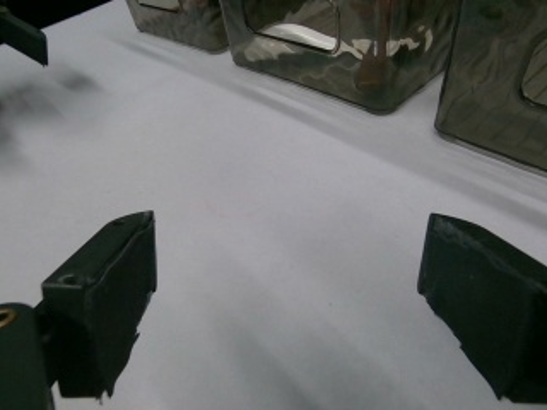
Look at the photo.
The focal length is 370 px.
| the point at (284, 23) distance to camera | 243 mm |
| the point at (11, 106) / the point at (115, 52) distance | 115 mm |
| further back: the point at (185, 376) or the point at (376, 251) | the point at (376, 251) |
